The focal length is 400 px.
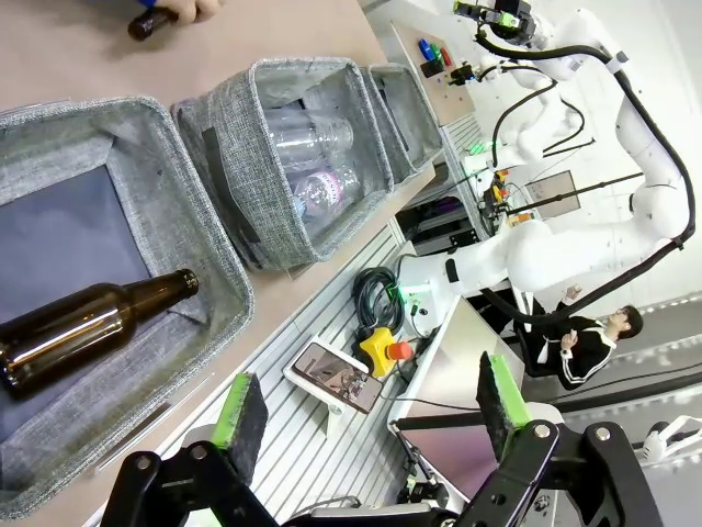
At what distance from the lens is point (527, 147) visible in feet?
6.026

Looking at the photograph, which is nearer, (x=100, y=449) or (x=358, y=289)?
(x=100, y=449)

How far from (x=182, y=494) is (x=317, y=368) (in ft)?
1.888

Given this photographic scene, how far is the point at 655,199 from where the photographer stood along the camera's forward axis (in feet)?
1.904

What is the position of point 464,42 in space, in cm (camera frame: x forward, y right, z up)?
(302.3, 100.6, 201.9)

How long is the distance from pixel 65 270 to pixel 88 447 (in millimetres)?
147

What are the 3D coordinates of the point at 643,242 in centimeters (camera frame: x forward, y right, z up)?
(63.1, 57.5, 5.5)

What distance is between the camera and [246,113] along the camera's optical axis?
34.8 cm

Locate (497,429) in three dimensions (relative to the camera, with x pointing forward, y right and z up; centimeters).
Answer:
(11.0, 4.5, -4.9)

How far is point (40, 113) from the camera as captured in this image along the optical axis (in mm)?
197

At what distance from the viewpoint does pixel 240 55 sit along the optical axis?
19.72 inches

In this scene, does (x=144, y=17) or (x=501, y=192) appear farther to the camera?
(x=501, y=192)

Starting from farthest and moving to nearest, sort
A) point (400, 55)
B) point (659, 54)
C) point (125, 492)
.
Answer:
point (659, 54) → point (400, 55) → point (125, 492)

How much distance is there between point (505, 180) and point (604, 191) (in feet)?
3.811

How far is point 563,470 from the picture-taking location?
0.285ft

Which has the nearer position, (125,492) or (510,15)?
(125,492)

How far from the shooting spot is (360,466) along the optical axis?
0.728 meters

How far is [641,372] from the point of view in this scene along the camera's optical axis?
267.0 centimetres

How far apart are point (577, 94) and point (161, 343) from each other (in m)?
3.612

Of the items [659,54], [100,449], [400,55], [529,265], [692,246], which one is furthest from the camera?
[692,246]

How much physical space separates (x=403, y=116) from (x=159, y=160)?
27.68 inches

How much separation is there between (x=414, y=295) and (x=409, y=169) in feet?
1.196

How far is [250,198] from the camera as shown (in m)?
0.388
